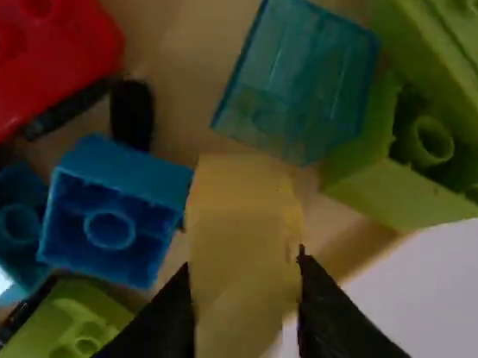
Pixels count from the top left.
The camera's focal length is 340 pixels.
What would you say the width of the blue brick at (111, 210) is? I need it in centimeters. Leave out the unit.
3.3
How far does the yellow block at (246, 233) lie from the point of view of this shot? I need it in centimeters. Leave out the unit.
6.8
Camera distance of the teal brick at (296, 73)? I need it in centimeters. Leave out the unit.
8.4
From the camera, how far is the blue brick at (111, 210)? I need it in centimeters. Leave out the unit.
8.5
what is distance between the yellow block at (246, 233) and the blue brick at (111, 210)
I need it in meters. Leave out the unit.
0.039
